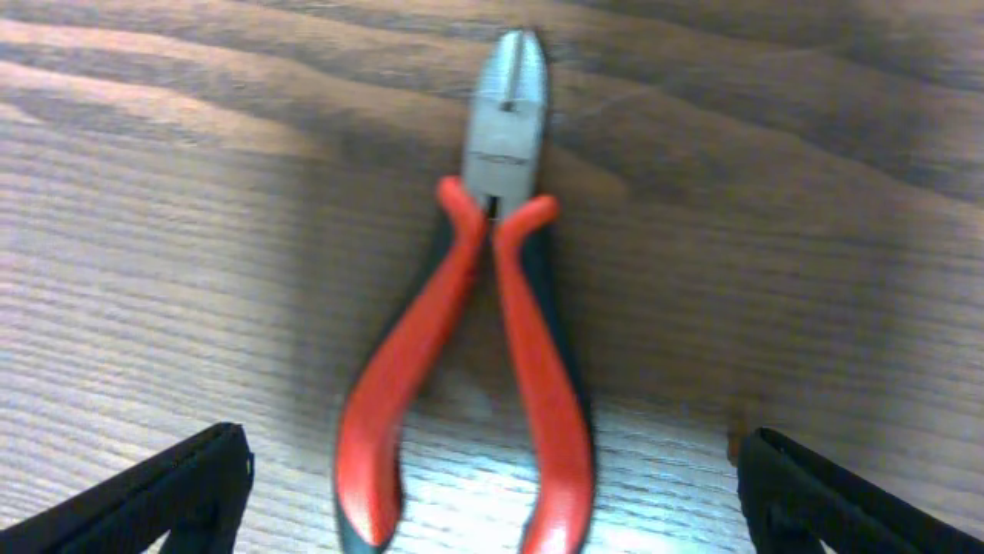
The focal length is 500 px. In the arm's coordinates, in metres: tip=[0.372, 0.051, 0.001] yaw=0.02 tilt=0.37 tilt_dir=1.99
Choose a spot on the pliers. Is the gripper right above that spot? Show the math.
Pliers: pixel (486, 197)
Spot straight below the gripper: (500, 430)
Gap right in the picture ≈ -0.002 m
Gap up in the picture ≈ 0.049 m
Picture right, in the arm's axes = (cos(yaw), sin(yaw)) = (cos(0.02), sin(0.02)) = (1.000, 0.020)
Picture up, in the arm's axes = (-sin(yaw), cos(yaw)) = (-0.020, 1.000)
Move = gap right × picture right + gap up × picture up = -0.002 × (1.000, 0.020) + 0.049 × (-0.020, 1.000) = (-0.003, 0.049) m
Target = tip + move = (0.372, 0.051) + (-0.003, 0.049) = (0.369, 0.100) m
Distance to move = √((-0.003)² + 0.049²) = 0.049 m
Lined up (within 0.02 m)? 0.049 ≥ 0.02, so no
